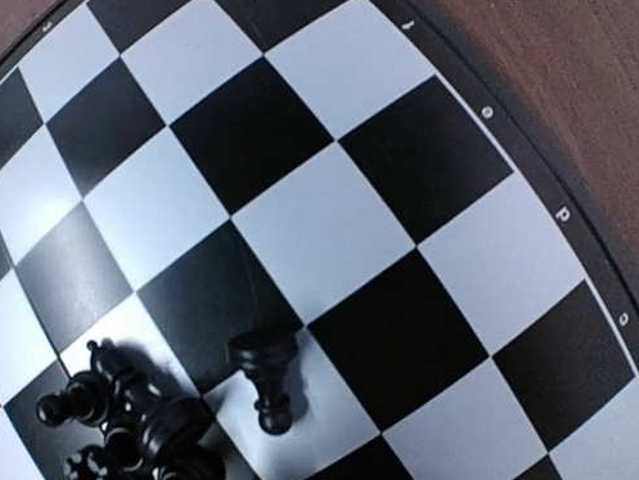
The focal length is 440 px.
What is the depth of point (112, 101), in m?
0.11
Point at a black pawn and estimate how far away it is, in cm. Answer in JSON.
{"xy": [261, 354], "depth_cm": 9.2}
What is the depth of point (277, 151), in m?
0.10
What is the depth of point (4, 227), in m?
0.12
